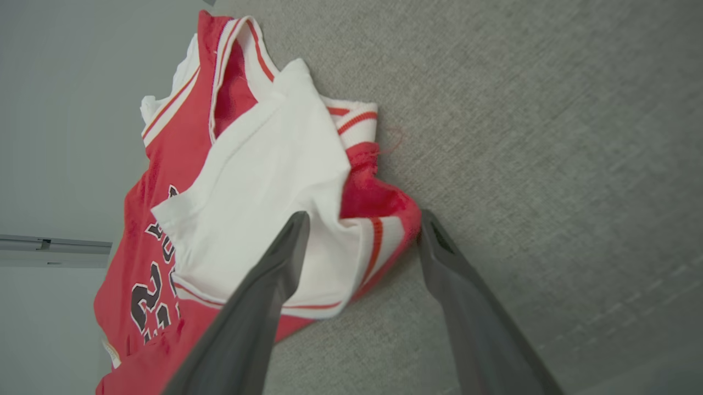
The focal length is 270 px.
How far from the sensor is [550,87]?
0.261 feet

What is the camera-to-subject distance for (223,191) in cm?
15.8

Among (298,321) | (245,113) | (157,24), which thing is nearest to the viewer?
(298,321)

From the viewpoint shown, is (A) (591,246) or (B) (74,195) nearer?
(A) (591,246)

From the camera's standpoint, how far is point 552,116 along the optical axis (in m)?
0.08

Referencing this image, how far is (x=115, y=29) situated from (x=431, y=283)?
85.9 centimetres

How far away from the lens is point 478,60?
9.1 centimetres

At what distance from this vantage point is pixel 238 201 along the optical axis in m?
0.15

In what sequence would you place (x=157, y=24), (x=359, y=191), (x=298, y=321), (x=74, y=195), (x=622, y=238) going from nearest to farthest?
(x=622, y=238)
(x=359, y=191)
(x=298, y=321)
(x=157, y=24)
(x=74, y=195)

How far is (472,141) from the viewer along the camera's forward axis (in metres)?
0.09

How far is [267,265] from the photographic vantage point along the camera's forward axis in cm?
7.8

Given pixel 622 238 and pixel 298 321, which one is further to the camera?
pixel 298 321

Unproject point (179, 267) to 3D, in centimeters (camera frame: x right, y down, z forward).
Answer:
(-10.5, 4.4, 16.6)

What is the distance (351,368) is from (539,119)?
12.3 cm

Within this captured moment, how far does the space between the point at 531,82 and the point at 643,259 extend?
5.9 cm

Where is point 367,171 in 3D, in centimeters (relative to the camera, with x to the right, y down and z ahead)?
(0.7, -1.0, 10.6)

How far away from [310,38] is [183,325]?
0.701 ft

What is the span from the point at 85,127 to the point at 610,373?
1.05m

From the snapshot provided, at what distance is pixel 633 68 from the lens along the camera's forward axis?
0.07 meters

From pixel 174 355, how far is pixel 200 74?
0.720ft

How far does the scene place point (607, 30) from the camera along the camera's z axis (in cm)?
7.2

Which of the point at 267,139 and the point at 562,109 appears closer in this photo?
the point at 562,109

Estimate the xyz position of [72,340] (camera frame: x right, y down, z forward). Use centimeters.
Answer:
(-82.8, 43.3, 76.3)
